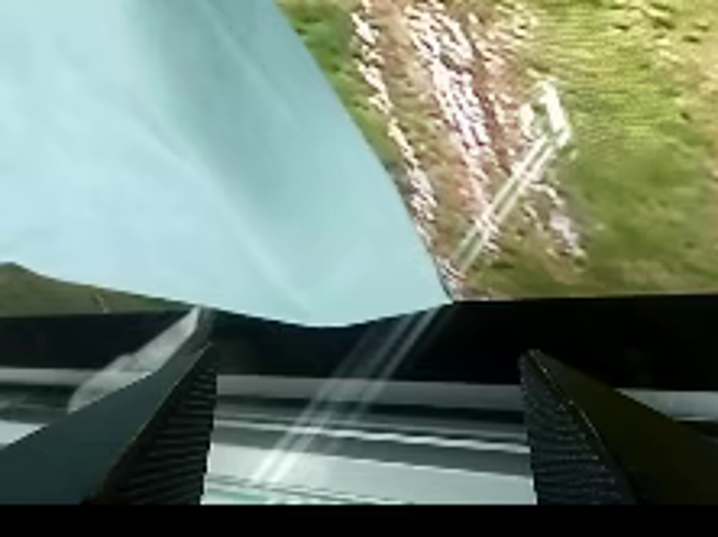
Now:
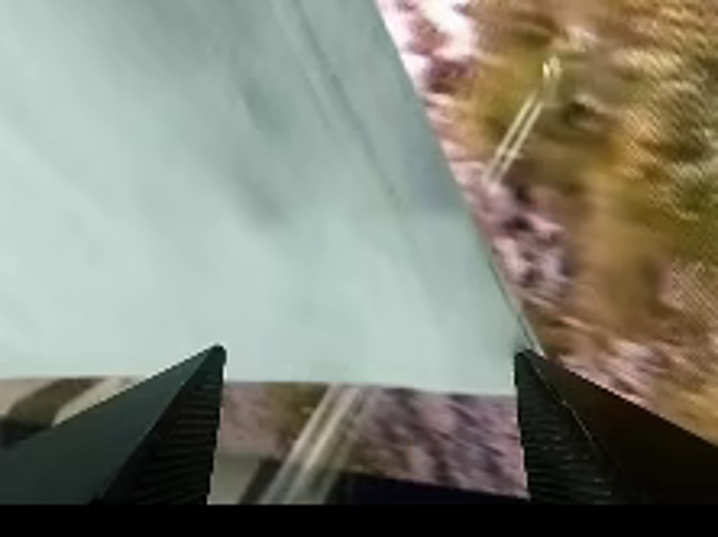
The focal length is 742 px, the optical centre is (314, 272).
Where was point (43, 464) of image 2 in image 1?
on the gripper
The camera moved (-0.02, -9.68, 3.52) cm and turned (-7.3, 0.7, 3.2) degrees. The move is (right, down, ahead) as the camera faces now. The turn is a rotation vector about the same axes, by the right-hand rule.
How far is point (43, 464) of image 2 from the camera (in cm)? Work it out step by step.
Match in image 1: it moves with the camera, so can't triangulate
Depth: about 11.4 cm
